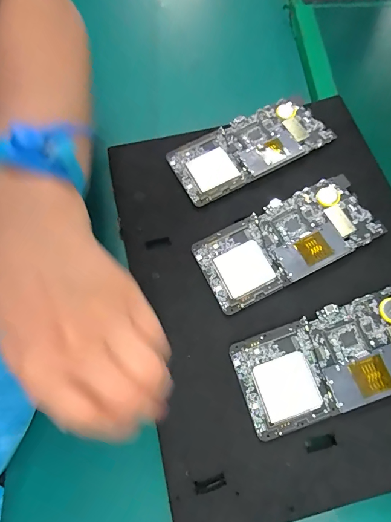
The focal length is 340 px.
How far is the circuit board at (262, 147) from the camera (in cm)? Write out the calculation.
Opposite edges: (179, 182), (313, 115)
Actual size ≈ 14.6 cm
Size in pixels = √((313 - 179)² + (182 - 115)²) = 150 px
Depth = focal length × actual size / size in pixels = 340 × 14.6 / 150 = 33.1 cm
